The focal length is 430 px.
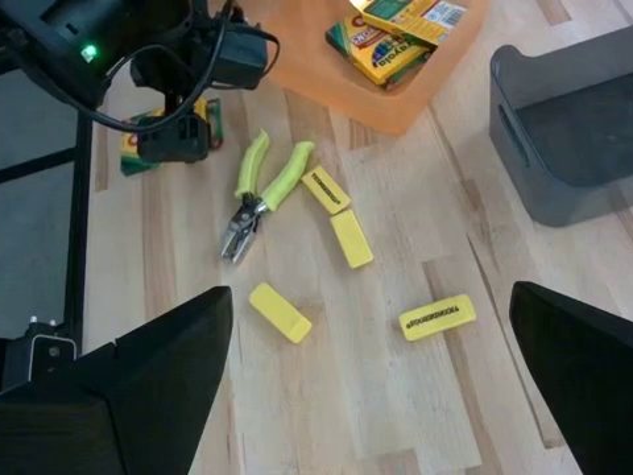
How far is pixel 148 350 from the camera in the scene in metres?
0.073

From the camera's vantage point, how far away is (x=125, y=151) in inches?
18.92

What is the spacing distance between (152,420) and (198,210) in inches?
14.77

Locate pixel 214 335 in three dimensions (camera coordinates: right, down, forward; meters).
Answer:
(-0.022, 0.021, 0.094)

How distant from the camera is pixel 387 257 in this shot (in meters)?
0.367

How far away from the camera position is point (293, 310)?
359 mm

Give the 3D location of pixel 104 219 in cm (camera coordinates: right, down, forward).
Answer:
(-21.7, -1.8, 45.3)

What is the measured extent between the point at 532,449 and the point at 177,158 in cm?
34.9

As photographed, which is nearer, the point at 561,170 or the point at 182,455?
the point at 182,455

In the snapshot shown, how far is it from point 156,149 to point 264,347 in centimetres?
18.4

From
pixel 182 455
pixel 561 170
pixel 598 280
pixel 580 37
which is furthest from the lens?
pixel 580 37

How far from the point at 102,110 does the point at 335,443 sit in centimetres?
44.9

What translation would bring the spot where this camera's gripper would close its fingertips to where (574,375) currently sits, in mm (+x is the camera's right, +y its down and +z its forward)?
(33, 9, -28)

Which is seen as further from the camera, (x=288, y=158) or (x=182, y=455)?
(x=288, y=158)

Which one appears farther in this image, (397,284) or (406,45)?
(406,45)

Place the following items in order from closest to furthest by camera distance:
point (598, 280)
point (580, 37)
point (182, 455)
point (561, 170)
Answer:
1. point (182, 455)
2. point (598, 280)
3. point (561, 170)
4. point (580, 37)

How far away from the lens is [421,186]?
385 millimetres

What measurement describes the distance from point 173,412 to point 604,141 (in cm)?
41.0

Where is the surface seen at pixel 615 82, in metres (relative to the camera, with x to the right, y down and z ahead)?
(0.275, -0.143, 0.376)

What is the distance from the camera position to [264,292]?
0.370 meters

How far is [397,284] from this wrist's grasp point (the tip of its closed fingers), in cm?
25.4

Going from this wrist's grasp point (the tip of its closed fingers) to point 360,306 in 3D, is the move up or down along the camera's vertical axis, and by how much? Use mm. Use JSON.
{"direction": "down", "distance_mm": 39}

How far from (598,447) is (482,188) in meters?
0.322

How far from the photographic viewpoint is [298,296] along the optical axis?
37.2 cm

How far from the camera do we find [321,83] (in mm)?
440

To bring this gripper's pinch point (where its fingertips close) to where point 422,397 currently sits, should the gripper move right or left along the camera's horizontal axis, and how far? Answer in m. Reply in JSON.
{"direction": "right", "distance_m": 0.063}

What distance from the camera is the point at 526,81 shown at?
0.357 meters
